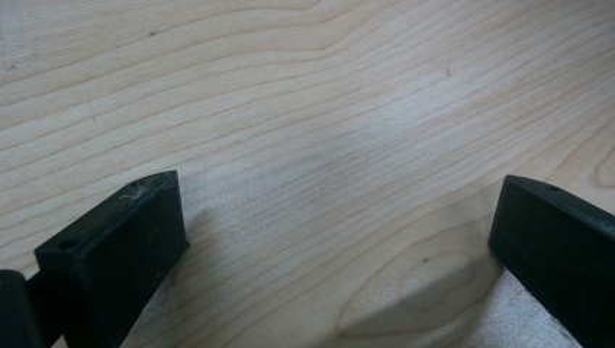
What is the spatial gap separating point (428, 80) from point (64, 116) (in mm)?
138

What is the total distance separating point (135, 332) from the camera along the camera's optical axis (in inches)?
3.37

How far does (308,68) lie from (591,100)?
109mm

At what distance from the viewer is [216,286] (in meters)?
0.091

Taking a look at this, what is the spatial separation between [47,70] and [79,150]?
0.043 metres

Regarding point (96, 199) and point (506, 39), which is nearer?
point (96, 199)

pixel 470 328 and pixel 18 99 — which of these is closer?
pixel 470 328

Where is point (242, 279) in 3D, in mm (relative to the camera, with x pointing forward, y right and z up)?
(92, -19, -31)

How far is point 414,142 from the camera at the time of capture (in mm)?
111

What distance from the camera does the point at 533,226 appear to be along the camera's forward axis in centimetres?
7.2

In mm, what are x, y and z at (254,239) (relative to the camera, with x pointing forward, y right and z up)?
(96, -16, -20)

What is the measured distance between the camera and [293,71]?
12.4 cm

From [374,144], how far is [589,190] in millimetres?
72

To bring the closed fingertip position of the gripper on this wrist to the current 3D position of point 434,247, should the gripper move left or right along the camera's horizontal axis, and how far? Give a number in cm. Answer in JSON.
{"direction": "right", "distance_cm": 2.9}

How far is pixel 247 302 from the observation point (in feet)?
0.292

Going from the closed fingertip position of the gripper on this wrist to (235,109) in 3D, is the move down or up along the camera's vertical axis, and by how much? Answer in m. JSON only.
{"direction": "up", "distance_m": 0.031}

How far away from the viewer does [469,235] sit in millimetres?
97

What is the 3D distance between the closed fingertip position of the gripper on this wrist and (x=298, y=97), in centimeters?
3.9

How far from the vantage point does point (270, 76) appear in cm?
12.3

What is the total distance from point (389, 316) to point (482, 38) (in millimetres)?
119

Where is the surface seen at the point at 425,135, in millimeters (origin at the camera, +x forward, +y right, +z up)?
(112, 42, 14)

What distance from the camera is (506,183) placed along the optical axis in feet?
0.258

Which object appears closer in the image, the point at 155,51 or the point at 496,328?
the point at 496,328

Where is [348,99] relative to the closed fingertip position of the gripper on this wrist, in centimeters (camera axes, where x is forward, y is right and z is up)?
(0.5, 0.6, 3.6)
